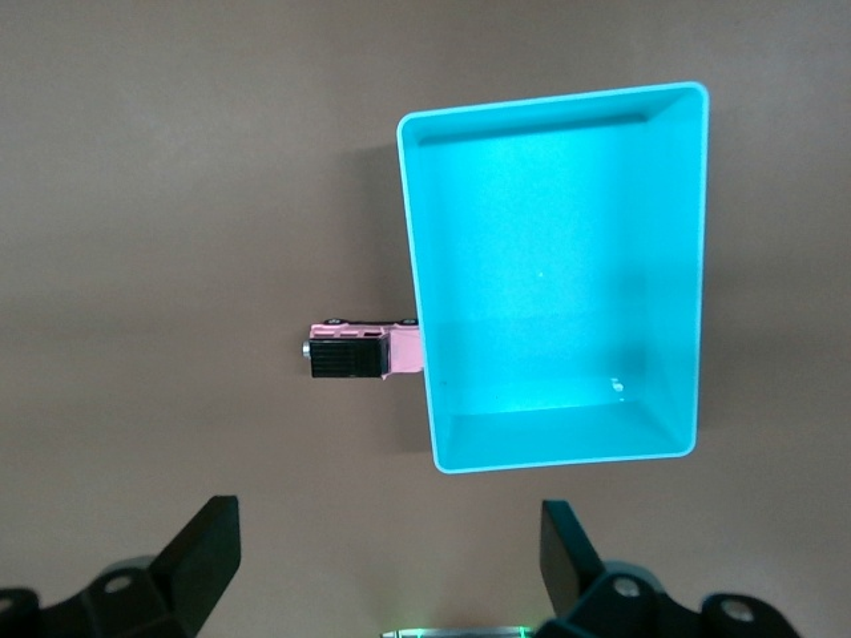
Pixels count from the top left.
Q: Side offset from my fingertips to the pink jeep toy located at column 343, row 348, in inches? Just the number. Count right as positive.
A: -2.8
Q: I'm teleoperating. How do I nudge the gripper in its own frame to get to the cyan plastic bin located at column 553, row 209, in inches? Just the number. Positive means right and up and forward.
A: 5.5, 5.1, 14.6
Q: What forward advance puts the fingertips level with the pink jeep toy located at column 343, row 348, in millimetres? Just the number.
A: 355
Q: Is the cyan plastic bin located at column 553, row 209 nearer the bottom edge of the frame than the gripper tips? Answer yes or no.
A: no
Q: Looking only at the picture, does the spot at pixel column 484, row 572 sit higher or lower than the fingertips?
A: lower
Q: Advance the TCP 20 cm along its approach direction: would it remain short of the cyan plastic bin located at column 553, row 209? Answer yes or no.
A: yes
